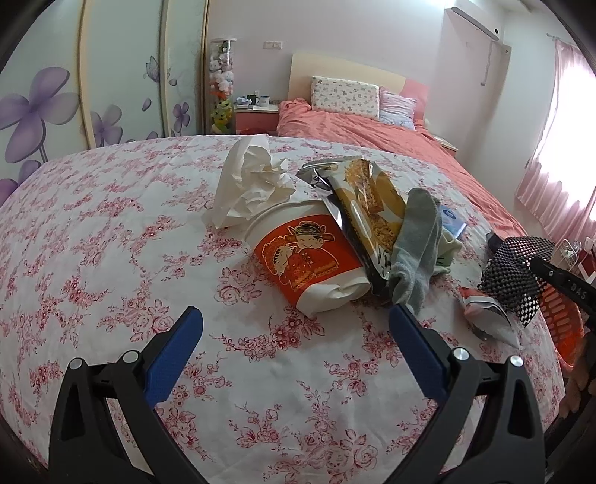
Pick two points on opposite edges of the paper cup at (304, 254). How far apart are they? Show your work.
Real size ≈ 9.1 cm
Edge pixels: (274, 206), (338, 307)
Apparent size = √((338 - 274)² + (307 - 206)²) = 120 px
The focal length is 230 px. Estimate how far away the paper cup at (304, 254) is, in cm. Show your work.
Distance from the camera = focal length × real size / apparent size = 230 × 9.1 / 120 = 17.4 cm
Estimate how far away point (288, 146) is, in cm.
39.8
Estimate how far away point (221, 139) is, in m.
0.407
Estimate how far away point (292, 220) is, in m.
0.174
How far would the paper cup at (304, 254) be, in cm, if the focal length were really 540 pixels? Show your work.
Distance from the camera = focal length × real size / apparent size = 540 × 9.1 / 120 = 41.0 cm
